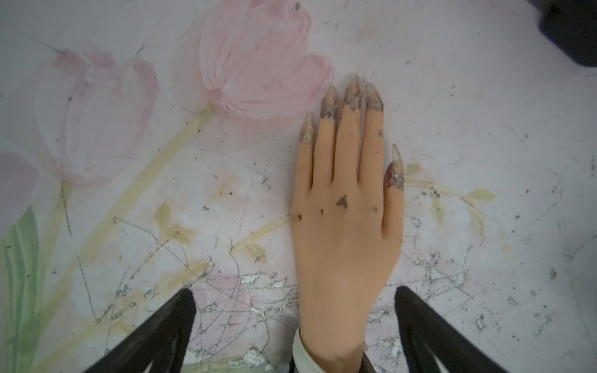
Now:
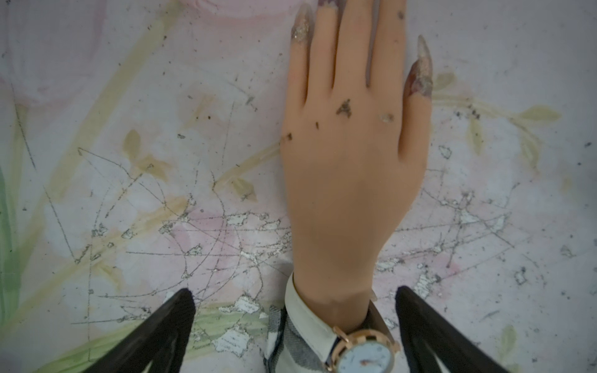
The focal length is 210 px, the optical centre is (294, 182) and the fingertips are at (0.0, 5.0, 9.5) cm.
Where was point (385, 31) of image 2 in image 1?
[370, 144]
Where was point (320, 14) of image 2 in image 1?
[322, 124]
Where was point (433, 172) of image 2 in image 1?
[408, 238]
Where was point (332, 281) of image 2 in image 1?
[334, 337]
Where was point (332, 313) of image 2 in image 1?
[336, 367]
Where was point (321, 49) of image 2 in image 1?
[323, 150]
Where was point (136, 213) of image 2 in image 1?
[160, 275]
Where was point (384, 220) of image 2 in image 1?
[374, 283]
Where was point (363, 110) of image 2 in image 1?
[356, 203]
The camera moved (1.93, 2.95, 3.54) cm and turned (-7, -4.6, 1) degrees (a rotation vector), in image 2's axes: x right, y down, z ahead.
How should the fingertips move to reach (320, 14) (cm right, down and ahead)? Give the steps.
Match in image 1: (322, 124)
Lens distortion: small
With the camera's turn undone = (322, 124) rotated by (7, 4.6, -1) degrees = (340, 94)
Parallax in y = 94 - 14 = 80 px
Pixels from centre = 94 - 182 = -88 px
Depth = (focal length · move down - pixels from centre · move ahead) / parallax = (210 · 2.95 - (-88) · 3.54) / 80 = (619.5 - (-311.52)) / 80 = 931.02 / 80 = 11.6 cm
Right of the camera ≈ 1.5 cm
Down from the camera ≈ -8.7 cm
From the fingertips = (right, down, depth) - fingertips = (1.5, -8.7, 11.6) - (0.0, 5.0, 9.5) = (1.5, -13.7, 2.1) cm
Is that point where the fingertips would close? no
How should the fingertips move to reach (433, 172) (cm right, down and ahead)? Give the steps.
Match in image 1: (408, 238)
Lens distortion: small, but non-square pixels can throw off triangulation
Depth ≈ 15.1 cm
Right of the camera = (x - centre x) · depth / focal length = (433 - 294) · 15.1 / 210 = 10.0 cm
Down from the camera = (y - centre y) · depth / focal length = (172 - 182) · 15.1 / 210 = -0.7 cm
From the fingertips = (right, down, depth) - fingertips = (10.0, -0.7, 15.1) - (0.0, 5.0, 9.5) = (10.0, -5.7, 5.6) cm
Is that point where the fingertips would close? no
